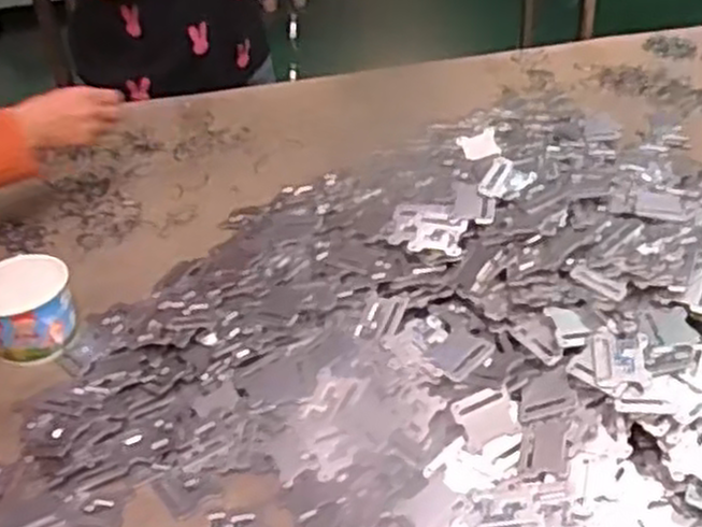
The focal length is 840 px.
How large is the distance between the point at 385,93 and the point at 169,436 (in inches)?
26.99

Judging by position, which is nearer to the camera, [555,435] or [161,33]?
[555,435]

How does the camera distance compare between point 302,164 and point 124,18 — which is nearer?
point 302,164

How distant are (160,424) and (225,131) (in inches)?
23.54

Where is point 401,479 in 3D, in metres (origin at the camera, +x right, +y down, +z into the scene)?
(0.040, 0.169, 0.662)

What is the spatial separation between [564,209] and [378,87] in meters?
0.559

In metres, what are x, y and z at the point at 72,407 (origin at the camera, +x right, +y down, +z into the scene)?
(-0.256, 0.132, 0.800)

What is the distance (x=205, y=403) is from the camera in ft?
2.533

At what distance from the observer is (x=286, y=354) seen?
782mm

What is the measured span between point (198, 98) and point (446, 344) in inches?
30.64

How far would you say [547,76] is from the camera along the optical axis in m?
1.323

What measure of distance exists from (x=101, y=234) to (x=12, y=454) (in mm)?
356

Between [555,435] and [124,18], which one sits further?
[124,18]

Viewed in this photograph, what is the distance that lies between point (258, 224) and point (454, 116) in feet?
1.272

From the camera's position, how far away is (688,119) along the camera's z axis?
119.8 centimetres

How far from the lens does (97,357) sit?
33.84 inches

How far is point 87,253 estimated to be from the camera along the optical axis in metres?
1.028

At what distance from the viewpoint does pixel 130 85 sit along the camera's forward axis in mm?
1356

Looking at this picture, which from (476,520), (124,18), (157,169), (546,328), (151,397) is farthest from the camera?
(124,18)

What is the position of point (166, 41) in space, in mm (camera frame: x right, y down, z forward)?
(-298, -359, 1378)

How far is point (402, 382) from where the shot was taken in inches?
28.32

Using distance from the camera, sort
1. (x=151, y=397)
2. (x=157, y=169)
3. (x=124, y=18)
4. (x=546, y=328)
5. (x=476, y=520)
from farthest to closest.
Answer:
(x=124, y=18) > (x=157, y=169) > (x=151, y=397) > (x=546, y=328) > (x=476, y=520)

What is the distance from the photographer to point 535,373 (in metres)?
0.700
